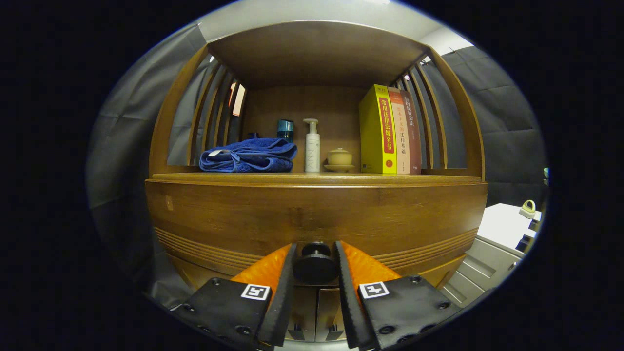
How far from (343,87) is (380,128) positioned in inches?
12.17

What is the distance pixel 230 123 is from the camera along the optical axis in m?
0.46

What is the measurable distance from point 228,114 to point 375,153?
489mm

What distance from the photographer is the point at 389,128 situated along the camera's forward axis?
371 millimetres

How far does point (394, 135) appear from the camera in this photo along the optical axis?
371mm

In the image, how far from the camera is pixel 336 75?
1.673 feet

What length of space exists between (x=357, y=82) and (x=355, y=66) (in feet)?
0.30

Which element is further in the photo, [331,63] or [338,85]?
[338,85]

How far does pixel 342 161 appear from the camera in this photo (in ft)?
1.71

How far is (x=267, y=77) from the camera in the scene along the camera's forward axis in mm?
510

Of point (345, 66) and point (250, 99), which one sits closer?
point (345, 66)

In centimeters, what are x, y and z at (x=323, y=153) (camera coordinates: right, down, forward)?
(3.1, -12.1, 59.0)

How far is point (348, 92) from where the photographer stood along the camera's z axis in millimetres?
529

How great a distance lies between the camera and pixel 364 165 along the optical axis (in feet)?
1.73

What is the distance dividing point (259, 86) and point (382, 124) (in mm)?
525

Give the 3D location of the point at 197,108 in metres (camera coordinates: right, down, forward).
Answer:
(-0.296, -0.209, 0.276)
